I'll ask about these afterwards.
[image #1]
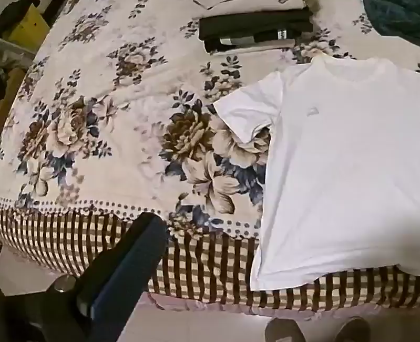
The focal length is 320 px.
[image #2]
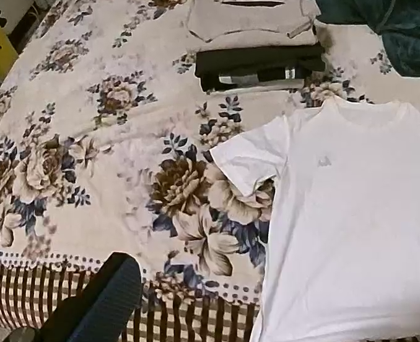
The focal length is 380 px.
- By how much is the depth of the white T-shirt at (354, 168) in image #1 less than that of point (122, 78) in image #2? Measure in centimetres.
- 39.2 cm.
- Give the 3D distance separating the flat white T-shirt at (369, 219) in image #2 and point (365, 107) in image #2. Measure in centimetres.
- 27.2 cm.
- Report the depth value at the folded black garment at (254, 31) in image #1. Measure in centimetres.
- 79.1 cm.
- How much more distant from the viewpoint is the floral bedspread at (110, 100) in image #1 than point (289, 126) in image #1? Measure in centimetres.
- 18.5 cm.
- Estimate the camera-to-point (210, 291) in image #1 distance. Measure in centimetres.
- 70.4 cm.
